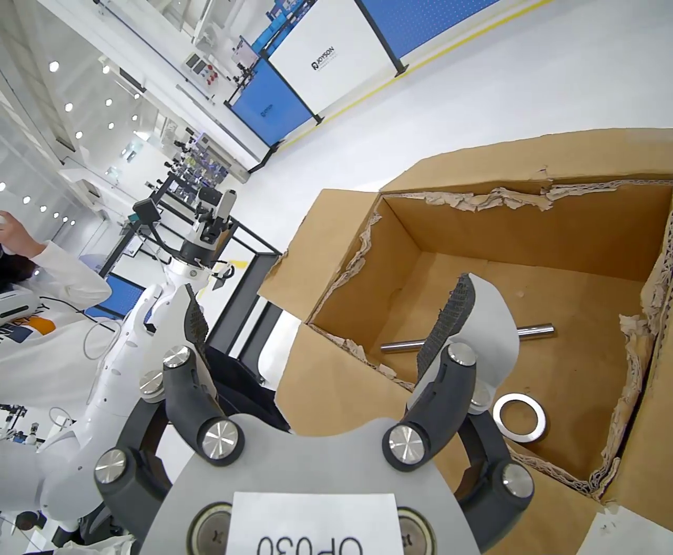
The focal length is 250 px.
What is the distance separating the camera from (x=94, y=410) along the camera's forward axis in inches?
14.48

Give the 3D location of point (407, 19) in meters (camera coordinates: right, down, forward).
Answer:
(0.792, -2.306, 2.166)

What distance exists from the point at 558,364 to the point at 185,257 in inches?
22.04

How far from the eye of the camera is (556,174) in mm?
215

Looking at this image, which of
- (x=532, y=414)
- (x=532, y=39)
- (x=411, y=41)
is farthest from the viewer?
(x=411, y=41)

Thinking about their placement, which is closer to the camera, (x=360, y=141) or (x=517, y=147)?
(x=517, y=147)

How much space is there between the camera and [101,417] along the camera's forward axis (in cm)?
36.8

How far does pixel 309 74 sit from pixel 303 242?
366.9cm

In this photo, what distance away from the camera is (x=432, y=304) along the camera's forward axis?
40.9 cm

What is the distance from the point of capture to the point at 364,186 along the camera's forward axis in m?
2.01

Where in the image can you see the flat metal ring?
[520, 417]

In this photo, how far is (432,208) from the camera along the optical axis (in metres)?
0.34

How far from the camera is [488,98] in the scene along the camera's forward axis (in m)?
1.48

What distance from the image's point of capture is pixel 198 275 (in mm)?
456

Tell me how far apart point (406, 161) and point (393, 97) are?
111.7cm

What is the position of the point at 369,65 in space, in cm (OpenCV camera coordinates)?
(52.5, -227.4, 272.2)

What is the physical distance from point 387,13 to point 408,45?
0.34 metres

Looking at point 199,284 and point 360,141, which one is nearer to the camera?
point 199,284
